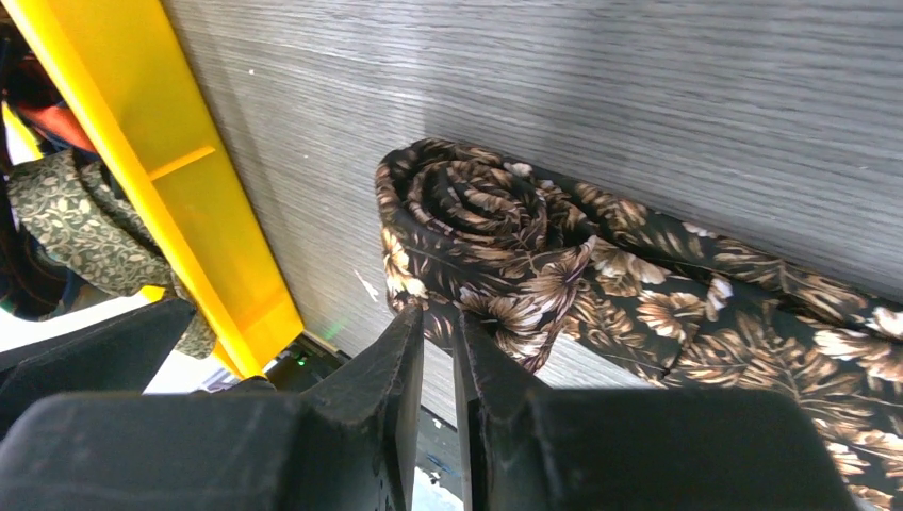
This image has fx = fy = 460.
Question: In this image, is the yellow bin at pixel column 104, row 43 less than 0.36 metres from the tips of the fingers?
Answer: yes

